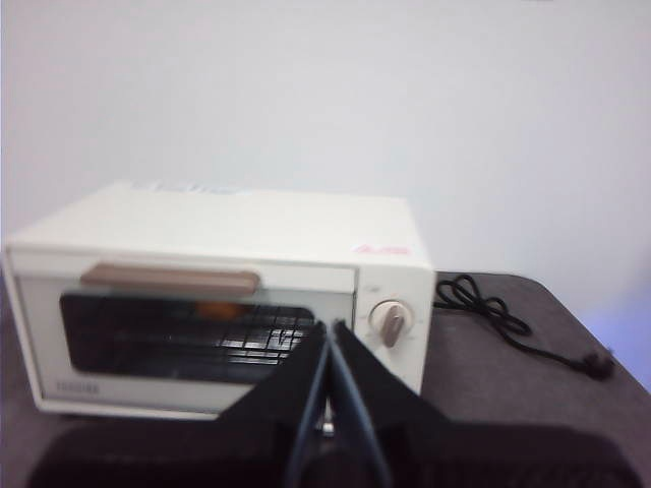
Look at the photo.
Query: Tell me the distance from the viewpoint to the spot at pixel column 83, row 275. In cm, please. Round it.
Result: 36
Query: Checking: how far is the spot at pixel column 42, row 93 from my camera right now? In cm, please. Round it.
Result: 72
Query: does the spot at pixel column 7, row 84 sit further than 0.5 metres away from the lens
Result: Yes
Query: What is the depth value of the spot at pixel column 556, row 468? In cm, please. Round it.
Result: 5
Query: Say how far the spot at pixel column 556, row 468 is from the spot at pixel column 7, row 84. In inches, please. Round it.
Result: 35
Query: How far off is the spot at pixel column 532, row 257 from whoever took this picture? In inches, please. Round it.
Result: 34
